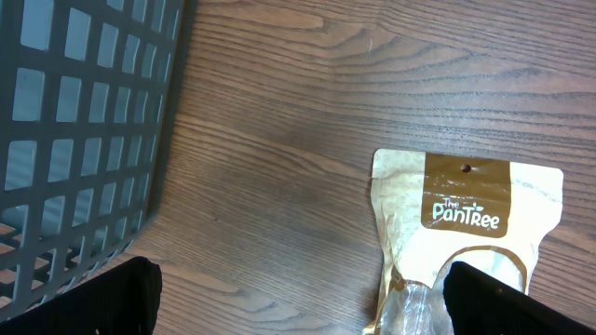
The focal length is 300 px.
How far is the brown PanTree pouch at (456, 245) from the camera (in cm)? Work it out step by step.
Actual size: about 13.1 cm
Endpoints: (380, 241), (537, 250)
Size in the image = sqrt((537 - 380)^2 + (250 - 241)^2) = 157 px
Depth = focal length * actual size / size in the image = 300 * 13.1 / 157 = 25.0 cm
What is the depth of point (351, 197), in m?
0.290
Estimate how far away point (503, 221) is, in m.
0.244
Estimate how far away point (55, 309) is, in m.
0.061
